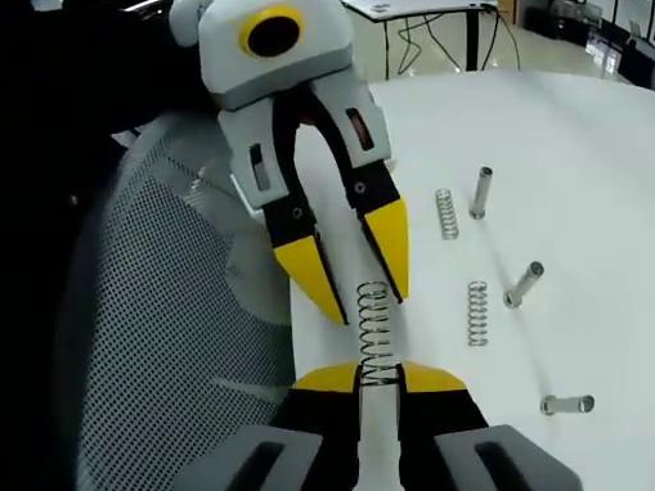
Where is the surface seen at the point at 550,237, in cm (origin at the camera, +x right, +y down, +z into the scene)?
(21.2, -0.9, 19.8)

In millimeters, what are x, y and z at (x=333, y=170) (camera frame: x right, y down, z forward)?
(6, -93, 328)

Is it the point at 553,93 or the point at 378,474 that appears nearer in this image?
the point at 378,474

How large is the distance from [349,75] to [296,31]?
0.156 ft

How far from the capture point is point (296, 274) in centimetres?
13.3

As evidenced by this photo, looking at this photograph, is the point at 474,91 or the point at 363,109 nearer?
the point at 363,109

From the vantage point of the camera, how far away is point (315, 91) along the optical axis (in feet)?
0.422

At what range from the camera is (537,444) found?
0.373ft

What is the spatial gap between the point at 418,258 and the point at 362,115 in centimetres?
14.4

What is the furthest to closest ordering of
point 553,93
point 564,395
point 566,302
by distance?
point 553,93, point 566,302, point 564,395

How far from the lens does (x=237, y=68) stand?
0.325 feet

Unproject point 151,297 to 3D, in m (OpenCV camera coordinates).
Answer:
(-0.140, 0.039, 0.178)

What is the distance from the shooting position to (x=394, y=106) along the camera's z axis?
1.245 ft

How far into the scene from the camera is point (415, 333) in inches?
7.75

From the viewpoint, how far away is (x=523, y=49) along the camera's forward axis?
6.216ft

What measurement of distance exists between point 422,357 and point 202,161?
0.917 ft

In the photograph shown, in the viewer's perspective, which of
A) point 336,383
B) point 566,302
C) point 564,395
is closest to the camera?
point 336,383

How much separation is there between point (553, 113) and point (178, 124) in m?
0.526

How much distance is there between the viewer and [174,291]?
197 mm

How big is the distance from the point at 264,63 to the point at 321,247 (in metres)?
0.094

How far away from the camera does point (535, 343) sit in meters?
0.157

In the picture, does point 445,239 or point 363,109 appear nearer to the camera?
point 363,109

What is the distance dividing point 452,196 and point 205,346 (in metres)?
0.274
